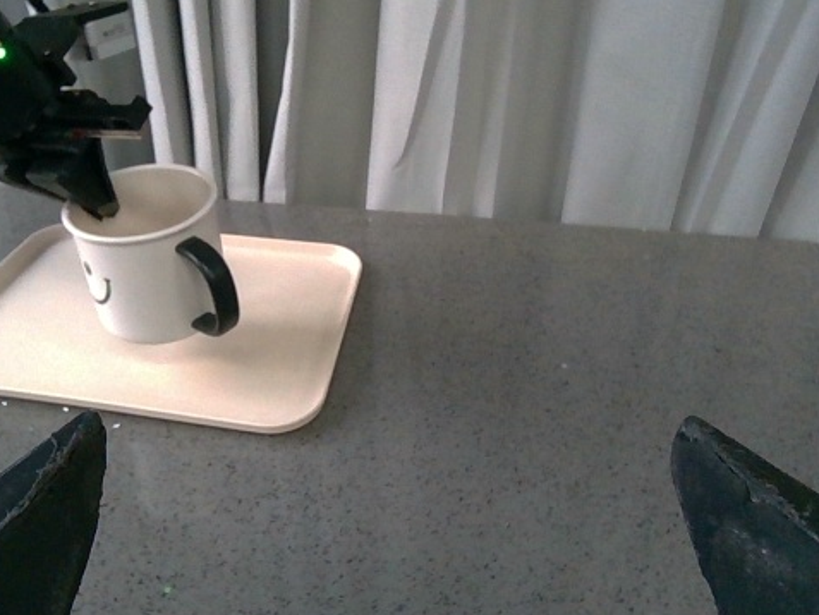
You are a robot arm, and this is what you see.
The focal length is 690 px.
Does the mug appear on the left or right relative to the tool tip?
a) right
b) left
b

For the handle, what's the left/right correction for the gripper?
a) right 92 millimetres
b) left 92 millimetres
b

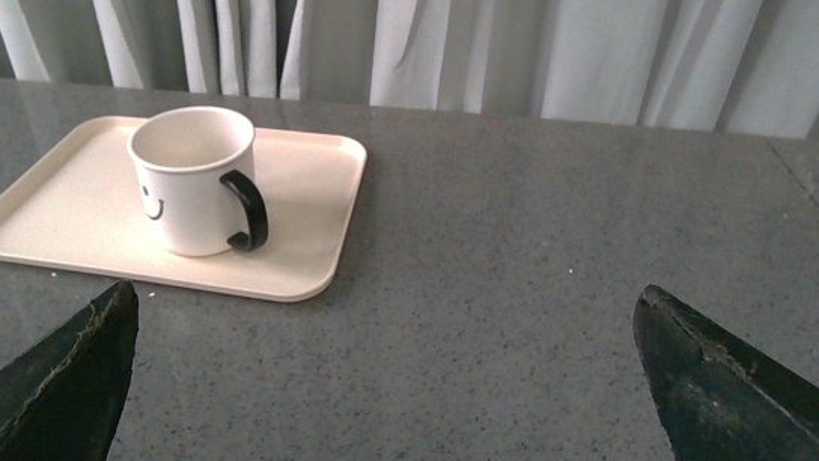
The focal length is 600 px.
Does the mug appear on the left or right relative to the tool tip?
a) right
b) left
b

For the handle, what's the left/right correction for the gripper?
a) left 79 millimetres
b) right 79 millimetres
a

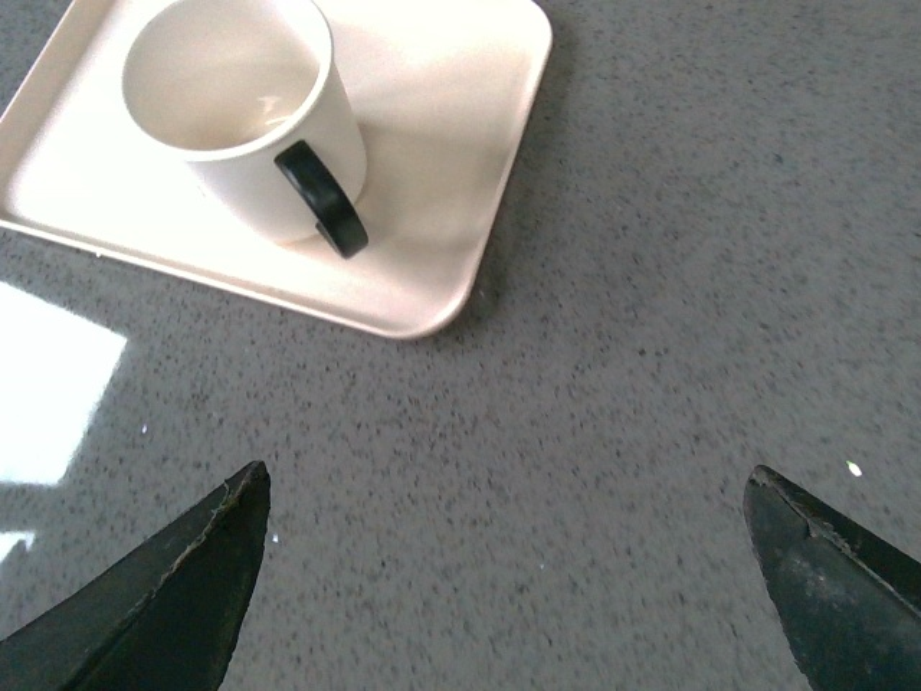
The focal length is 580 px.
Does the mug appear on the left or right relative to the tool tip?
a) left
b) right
a

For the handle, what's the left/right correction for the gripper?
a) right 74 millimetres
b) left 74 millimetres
b

